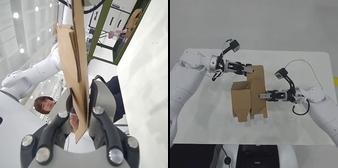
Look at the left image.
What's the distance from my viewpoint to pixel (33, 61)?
5.547 m
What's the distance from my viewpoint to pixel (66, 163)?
0.053 m
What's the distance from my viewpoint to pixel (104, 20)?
0.844 m
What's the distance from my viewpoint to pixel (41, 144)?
0.060 m
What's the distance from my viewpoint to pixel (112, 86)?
0.800 m
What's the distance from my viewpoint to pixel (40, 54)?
5.944 m
